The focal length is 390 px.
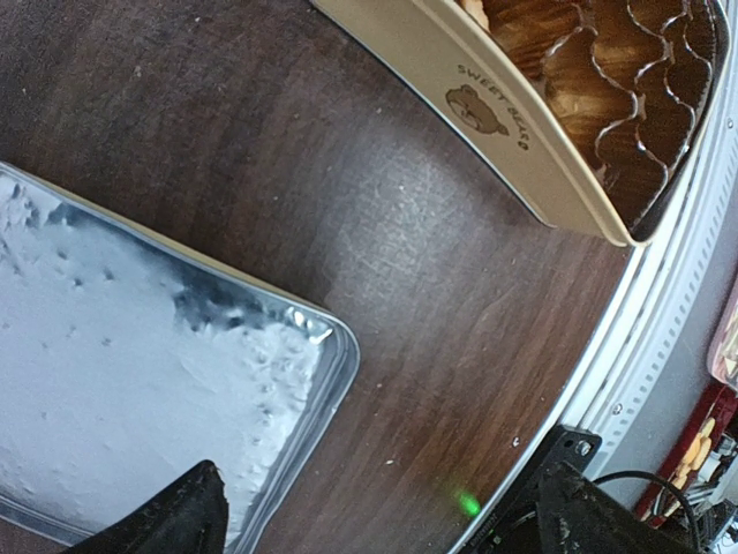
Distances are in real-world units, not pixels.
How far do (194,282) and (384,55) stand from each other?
0.367 ft

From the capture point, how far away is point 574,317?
21.7 cm

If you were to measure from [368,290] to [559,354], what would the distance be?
136mm

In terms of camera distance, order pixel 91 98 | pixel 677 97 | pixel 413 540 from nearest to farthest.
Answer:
pixel 91 98
pixel 677 97
pixel 413 540

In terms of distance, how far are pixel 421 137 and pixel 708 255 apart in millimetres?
303

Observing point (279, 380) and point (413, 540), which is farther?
point (413, 540)

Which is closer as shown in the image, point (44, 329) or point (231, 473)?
point (44, 329)

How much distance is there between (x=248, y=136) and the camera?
130 mm

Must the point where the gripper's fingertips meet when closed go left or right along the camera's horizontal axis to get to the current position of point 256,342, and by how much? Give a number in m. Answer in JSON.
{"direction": "left", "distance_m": 0.050}

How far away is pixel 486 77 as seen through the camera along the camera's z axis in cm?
10.6

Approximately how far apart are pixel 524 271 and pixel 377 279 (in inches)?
3.16

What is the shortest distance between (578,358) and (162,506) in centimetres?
24.2

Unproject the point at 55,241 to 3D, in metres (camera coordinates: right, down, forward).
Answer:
(-0.122, -0.018, 0.111)

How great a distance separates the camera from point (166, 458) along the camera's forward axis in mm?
152

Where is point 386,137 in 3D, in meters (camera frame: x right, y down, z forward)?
(0.003, -0.060, 0.147)

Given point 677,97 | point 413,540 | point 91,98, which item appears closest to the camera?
point 91,98

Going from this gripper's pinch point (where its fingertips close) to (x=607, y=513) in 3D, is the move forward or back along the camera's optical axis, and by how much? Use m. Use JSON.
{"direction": "back", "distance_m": 0.030}

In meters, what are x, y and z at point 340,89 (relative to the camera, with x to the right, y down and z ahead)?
(-0.015, -0.077, 0.136)

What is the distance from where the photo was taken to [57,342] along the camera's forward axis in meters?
0.121

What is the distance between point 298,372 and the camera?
160 millimetres

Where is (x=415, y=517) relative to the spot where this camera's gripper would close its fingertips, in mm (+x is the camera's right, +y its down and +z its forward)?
(23, 96, 130)

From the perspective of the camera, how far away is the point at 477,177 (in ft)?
0.545

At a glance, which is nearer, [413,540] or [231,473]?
[231,473]

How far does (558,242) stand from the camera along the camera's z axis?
0.195 m

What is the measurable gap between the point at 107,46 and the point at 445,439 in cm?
24.7

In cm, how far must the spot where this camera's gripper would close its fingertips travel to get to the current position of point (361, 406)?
8.8

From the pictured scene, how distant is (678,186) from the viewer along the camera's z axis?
142 mm
